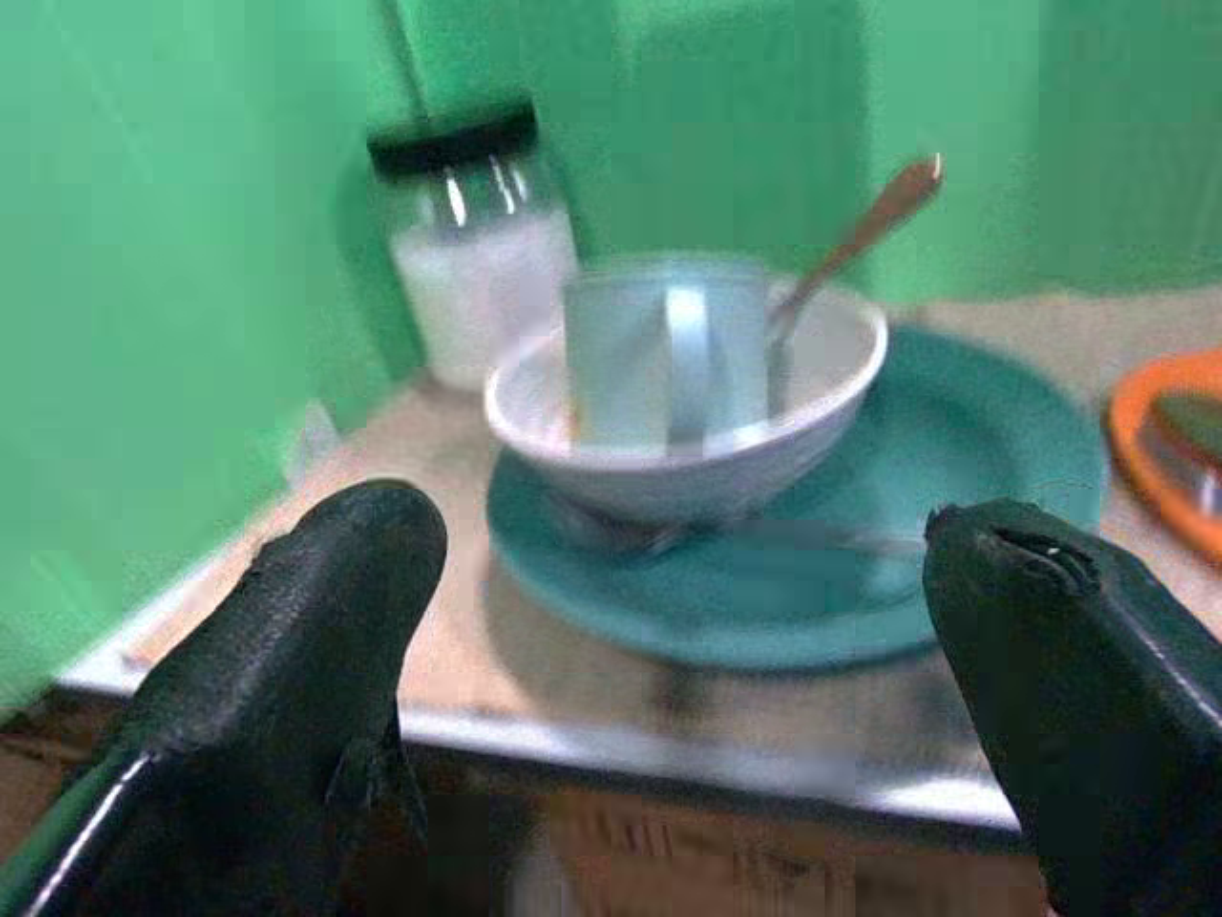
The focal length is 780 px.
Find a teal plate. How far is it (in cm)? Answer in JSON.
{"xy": [957, 425], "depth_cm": 30.7}
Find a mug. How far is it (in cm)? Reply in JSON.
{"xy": [669, 333], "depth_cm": 23.1}
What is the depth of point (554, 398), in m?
0.312
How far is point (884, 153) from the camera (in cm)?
41.2
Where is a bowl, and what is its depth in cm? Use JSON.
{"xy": [745, 467], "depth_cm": 23.6}
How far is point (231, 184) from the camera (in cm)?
37.3
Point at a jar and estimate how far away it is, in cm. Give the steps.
Pixel: (478, 214)
Opposite edges: (397, 270), (570, 231)
Span in pixels = sqrt((570 - 397)^2 + (270 - 231)^2) = 177 px
Real span ≈ 10.1 cm
Distance from the camera = focal length * real span / span in pixels = 780 * 10.1 / 177 = 44.5 cm
